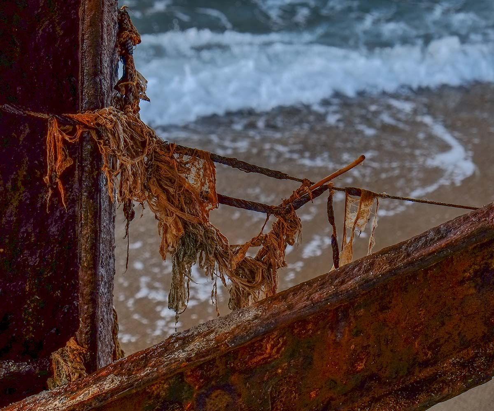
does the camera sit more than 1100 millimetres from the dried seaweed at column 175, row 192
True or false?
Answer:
true
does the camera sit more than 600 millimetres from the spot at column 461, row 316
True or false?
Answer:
true
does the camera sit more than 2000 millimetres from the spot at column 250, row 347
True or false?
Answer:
false
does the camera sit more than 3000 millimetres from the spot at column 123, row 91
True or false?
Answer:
false
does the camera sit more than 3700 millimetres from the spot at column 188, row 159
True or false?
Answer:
false
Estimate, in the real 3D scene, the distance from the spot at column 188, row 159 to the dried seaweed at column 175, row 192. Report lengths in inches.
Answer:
Approximately 3.0 inches.
